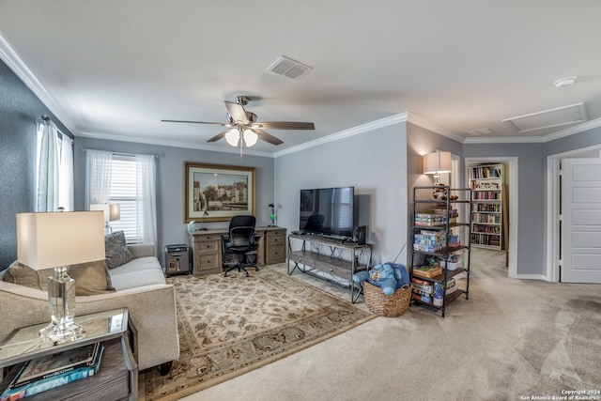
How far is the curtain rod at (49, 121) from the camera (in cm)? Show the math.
Opposite edges: (36, 117), (74, 135)
Physical span ~ 40.6 cm
Span in pixels = sqrt((74 - 36)**2 + (135 - 117)**2) = 42 px
Focal length ~ 260 px
Distance = focal length * physical span / span in pixels = 260 * 40.6 / 42 = 251.3 cm
